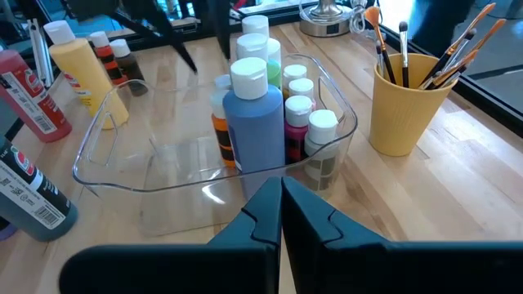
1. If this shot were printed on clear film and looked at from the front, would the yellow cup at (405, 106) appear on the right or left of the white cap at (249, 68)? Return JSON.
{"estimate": "right"}
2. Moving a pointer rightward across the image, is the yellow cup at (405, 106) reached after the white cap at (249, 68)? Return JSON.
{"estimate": "yes"}
